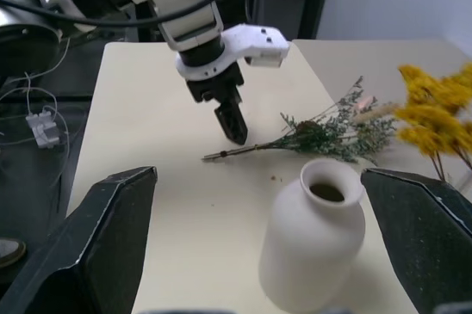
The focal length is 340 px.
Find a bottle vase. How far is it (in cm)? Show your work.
Pixel: (312, 235)
Edge pixels: (268, 225), (360, 248)
Size in pixels = sqrt((360 - 268)^2 + (248 - 225)^2) = 95 px
Real size ≈ 7.7 cm
Distance from the camera = focal length * real size / size in pixels = 340 * 7.7 / 95 = 27.6 cm
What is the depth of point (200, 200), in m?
0.408
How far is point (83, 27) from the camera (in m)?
0.301
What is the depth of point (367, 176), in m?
0.102
